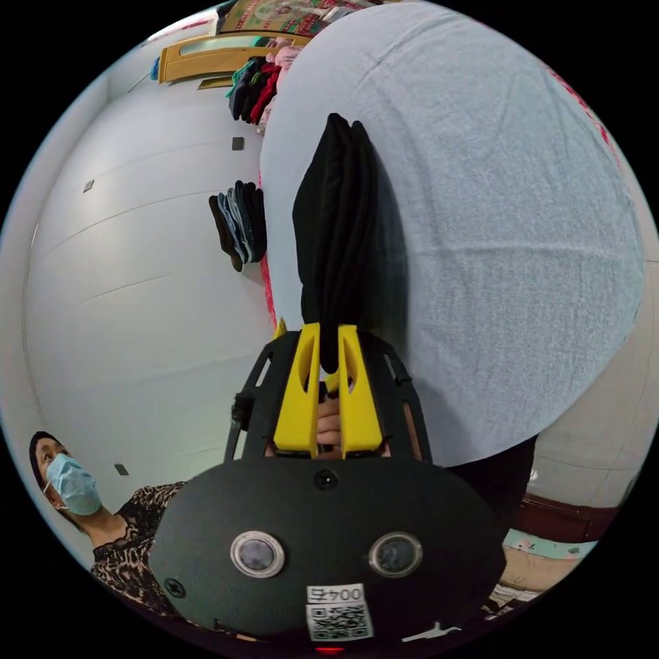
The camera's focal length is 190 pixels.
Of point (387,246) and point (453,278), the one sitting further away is point (387,246).
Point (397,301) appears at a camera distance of 22.5 centimetres.
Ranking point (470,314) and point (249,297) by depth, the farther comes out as point (249,297).
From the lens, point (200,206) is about 100.6 centimetres away.
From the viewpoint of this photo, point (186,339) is 107.2 centimetres away.
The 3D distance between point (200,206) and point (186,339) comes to 95.1 centimetres.
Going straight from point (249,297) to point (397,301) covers 119.2 centimetres.
